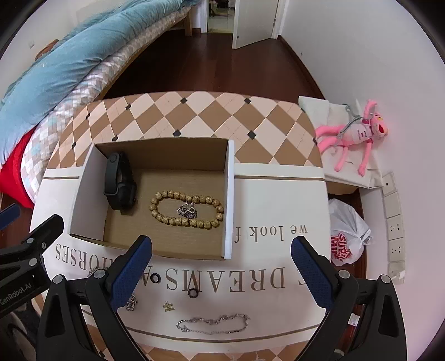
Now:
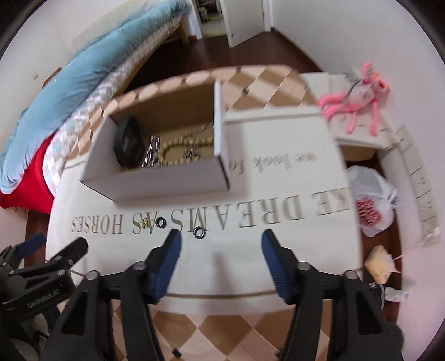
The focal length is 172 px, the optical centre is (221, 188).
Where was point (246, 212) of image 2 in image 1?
[237, 279]
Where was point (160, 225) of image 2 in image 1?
[155, 281]
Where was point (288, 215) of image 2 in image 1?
[272, 284]
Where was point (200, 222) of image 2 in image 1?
[194, 283]
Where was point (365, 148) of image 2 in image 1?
[349, 185]
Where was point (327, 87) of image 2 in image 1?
[326, 116]
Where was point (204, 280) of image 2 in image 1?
[195, 329]
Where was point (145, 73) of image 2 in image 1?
[140, 59]
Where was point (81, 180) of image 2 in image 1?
[68, 230]
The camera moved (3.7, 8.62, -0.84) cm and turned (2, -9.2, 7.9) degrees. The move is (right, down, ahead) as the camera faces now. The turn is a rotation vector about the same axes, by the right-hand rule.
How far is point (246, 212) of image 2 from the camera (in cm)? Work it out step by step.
Match in image 1: (237, 279)
Lens distortion: too large to triangulate
Estimated depth: about 18.7 cm
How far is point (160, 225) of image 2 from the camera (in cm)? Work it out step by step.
Match in image 1: (155, 281)
Lens distortion: too large to triangulate
Estimated depth: about 19.7 cm
